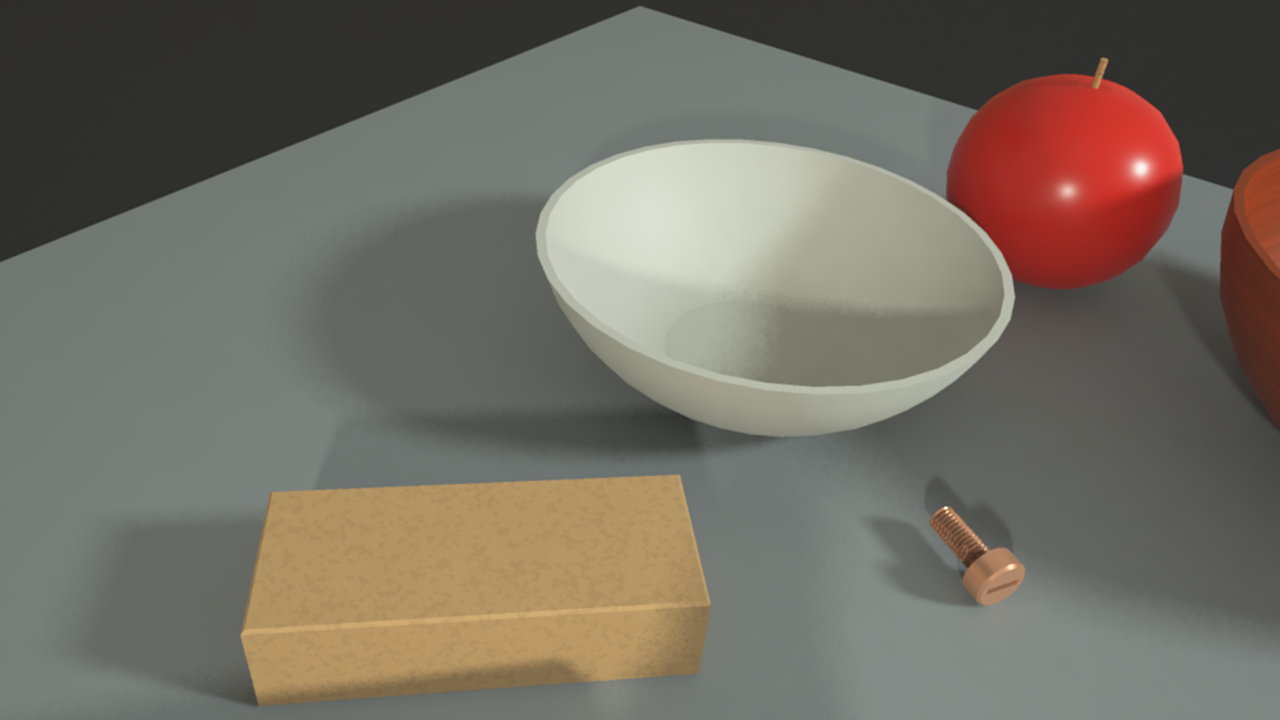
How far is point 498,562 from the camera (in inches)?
9.17

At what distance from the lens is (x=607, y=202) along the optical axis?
13.99 inches

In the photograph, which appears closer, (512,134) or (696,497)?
(696,497)

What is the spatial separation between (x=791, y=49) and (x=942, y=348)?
269.8 cm

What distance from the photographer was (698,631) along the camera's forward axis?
0.234 meters

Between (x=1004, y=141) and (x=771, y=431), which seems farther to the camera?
(x=1004, y=141)

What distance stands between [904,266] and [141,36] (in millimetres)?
2718

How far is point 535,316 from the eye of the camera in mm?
358

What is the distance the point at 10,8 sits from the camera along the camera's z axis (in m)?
2.656

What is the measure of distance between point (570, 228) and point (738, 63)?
0.268m

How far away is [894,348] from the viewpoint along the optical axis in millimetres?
341

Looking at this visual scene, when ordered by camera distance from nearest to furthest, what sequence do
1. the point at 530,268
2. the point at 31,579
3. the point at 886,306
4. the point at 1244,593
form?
the point at 31,579
the point at 1244,593
the point at 886,306
the point at 530,268

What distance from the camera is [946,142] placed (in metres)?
0.501

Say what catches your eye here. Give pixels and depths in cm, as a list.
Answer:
- bowl (771, 283): 37.5 cm

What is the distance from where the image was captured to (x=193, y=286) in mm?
356

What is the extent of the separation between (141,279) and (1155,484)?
0.344 meters

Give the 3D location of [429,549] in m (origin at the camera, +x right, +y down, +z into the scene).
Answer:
(-0.049, 0.044, 0.234)

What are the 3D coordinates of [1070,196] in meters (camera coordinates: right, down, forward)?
(0.148, -0.056, 0.349)
